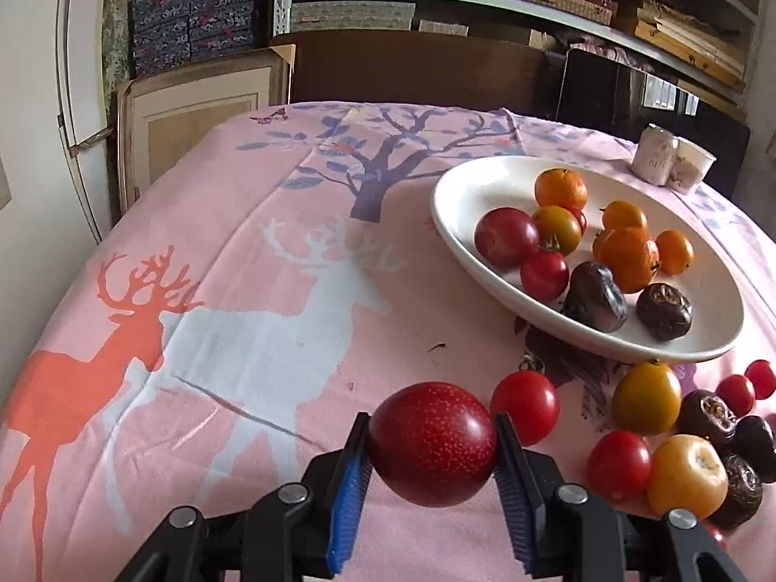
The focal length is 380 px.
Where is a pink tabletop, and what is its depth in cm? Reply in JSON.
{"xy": [206, 272], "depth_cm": 20.7}
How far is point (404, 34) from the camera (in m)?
0.899
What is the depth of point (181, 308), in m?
0.184
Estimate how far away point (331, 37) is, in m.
0.873
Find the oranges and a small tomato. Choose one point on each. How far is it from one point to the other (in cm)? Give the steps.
Oranges: pixel (626, 257), depth ≈ 21.3 cm
Small tomato: pixel (525, 406), depth ≈ 14.6 cm
Gap in the image plane ≈ 11.6 cm
Depth gap = 21.3 - 14.6 = 6.7 cm
Distance = √(gap in the image plane² + depth gap²) = √(11.6² + 6.7²) = 13.4 cm
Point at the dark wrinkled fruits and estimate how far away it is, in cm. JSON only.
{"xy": [595, 297], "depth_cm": 18.6}
